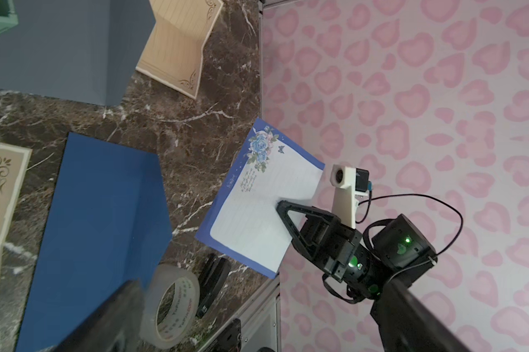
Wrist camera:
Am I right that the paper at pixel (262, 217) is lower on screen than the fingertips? No.
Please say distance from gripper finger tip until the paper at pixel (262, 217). About 0.27 metres.
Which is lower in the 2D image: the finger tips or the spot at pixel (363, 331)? The spot at pixel (363, 331).
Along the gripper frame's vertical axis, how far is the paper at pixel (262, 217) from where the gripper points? Down: 0.16 metres.
